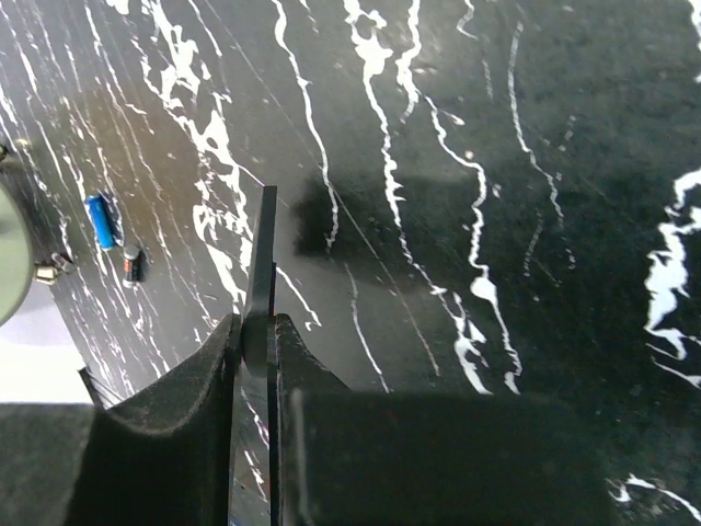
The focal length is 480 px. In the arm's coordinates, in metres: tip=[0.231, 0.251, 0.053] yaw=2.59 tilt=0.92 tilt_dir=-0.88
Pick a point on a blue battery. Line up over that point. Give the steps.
Blue battery: pixel (96, 202)
Going straight down, the gripper lands at: (345, 275)
Offset right in the image: about -0.231 m
Offset up in the image: about -0.058 m (as if seen from straight overhead; perspective puts the point's pixel above the landing spot)
Image right, in the arm's axes = (cos(yaw), sin(yaw)) = (cos(2.59), sin(2.59)) = (-0.852, 0.524)
Image up, in the arm's axes = (-sin(yaw), cos(yaw)) = (-0.524, -0.852)
Move = offset right * image right + offset up * image up = -0.231 * (-0.852, 0.524) + (-0.058) * (-0.524, -0.852) = (0.227, -0.072) m
Target = tip + move = (0.231, 0.251) + (0.227, -0.072) = (0.458, 0.179) m
Distance to move = sqrt(0.227^2 + (-0.072)^2) = 0.238 m
Lined up to begin with (within 0.02 m)? 0.238 >= 0.02, so no
